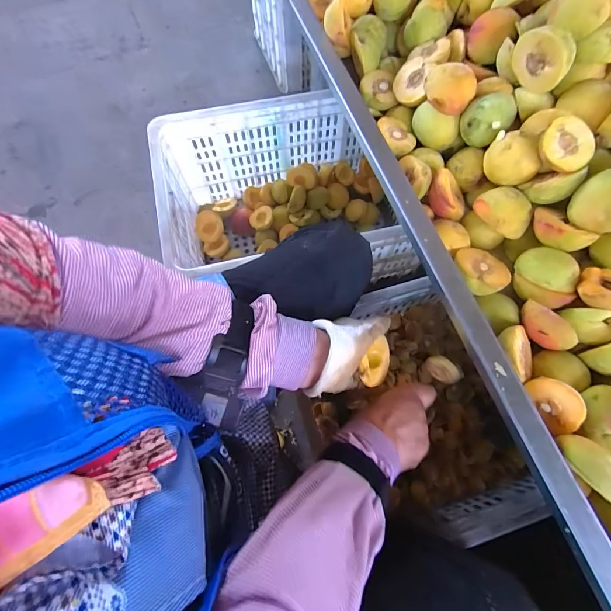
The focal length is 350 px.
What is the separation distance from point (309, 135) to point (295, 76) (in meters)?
0.396

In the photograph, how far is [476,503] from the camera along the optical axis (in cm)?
53.4

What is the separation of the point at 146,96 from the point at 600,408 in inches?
55.41

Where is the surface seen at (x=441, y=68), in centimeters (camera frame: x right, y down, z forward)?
(16.8, -29.2, 42.8)

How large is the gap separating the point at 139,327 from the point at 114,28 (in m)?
1.398

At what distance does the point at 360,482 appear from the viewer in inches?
11.62

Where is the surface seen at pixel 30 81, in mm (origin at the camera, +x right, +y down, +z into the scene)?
(-985, -803, 1275)

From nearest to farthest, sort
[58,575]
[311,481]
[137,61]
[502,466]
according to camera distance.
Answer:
[58,575] → [311,481] → [502,466] → [137,61]

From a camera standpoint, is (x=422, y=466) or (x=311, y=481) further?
(x=422, y=466)

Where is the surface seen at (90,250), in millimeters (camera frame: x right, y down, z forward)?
(-155, -40, 258)

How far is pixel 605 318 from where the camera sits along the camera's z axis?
0.355 m

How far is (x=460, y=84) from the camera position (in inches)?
16.36

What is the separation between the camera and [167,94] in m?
1.145

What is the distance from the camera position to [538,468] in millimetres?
310

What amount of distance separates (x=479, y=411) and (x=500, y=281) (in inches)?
12.01

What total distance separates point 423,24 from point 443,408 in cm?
58.2

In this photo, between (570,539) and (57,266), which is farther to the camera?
(570,539)

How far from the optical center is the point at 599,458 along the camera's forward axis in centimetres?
30.7

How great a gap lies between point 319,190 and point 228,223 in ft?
0.805

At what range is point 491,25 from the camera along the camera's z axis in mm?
445

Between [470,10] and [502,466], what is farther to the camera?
[502,466]

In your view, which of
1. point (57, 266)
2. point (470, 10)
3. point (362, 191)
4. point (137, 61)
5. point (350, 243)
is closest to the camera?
point (57, 266)

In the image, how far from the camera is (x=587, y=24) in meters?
0.365
